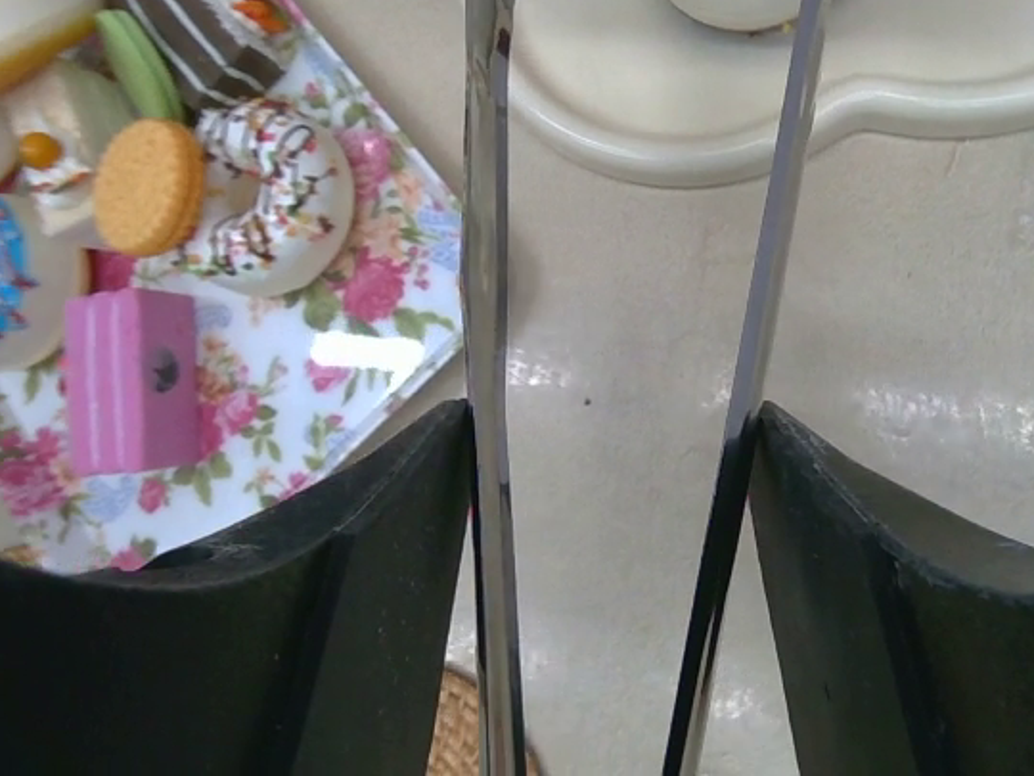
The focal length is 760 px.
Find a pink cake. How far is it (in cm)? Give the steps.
Pixel: (131, 340)
Edges: (128, 288), (134, 472)
Apparent size = sqrt((134 - 128)^2 + (472 - 288)^2) = 184 px
Actual size: about 6.5 cm
Depth = focal length * actual size / apparent size = 760 * 6.5 / 184 = 26.8 cm
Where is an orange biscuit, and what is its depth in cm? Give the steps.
Pixel: (152, 167)
Edges: (149, 119), (149, 255)
Apparent size = 255 - 119 = 136 px
Actual size: about 4.7 cm
Depth = focal length * actual size / apparent size = 760 * 4.7 / 136 = 26.3 cm
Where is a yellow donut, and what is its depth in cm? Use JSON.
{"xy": [41, 8], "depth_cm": 25.6}
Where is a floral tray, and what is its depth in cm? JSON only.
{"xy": [292, 401], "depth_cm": 27.9}
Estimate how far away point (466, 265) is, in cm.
26.8
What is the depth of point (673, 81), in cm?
25.3
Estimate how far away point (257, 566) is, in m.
0.07
